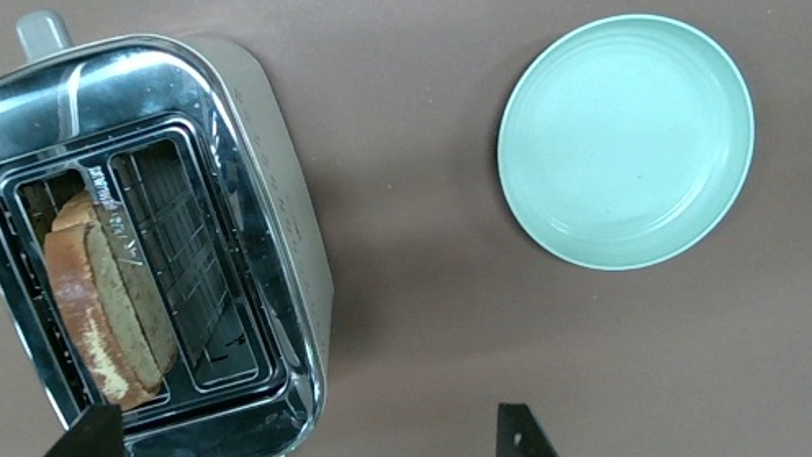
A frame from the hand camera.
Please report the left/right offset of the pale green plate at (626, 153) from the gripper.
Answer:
Right 22.9 centimeters
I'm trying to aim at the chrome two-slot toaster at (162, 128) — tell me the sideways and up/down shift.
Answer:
Left 8.5 centimeters, then up 7.3 centimeters
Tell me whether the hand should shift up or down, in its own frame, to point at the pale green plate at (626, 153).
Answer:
Up
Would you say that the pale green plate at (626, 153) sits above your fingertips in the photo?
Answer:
Yes
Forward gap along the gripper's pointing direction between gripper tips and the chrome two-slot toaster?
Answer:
16.0 centimeters
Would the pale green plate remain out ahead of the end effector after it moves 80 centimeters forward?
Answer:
No
